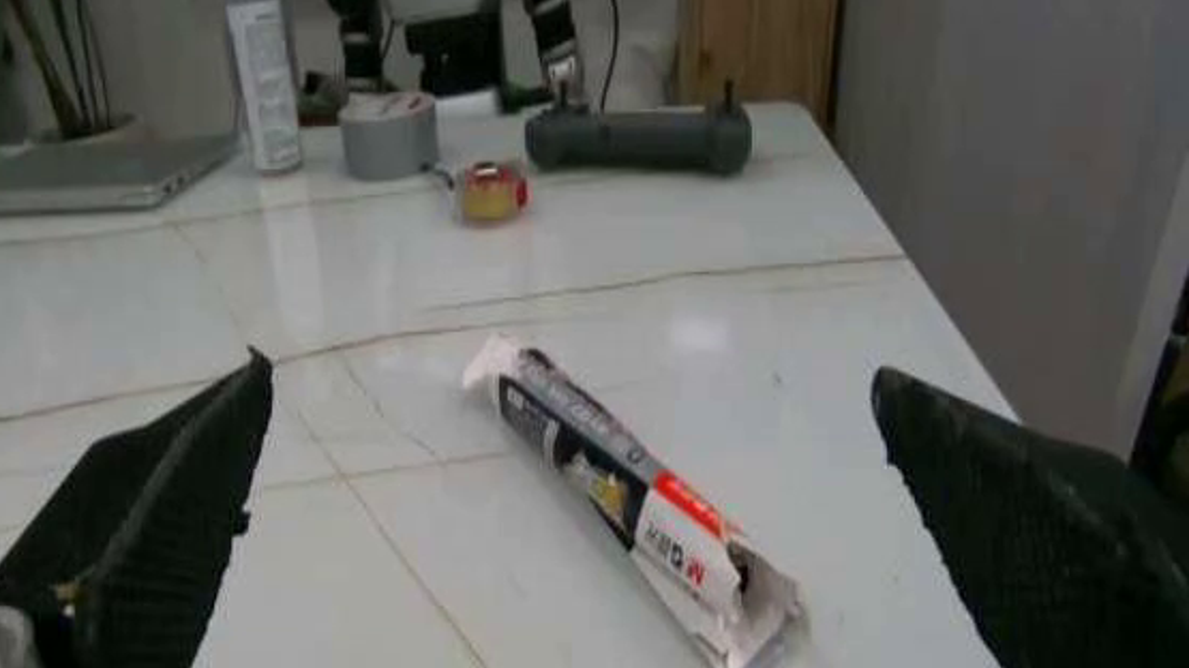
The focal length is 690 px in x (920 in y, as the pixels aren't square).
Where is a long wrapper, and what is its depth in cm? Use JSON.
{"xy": [733, 602], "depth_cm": 24.5}
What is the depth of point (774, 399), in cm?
37.3
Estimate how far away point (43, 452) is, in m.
0.399
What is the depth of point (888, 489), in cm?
31.4
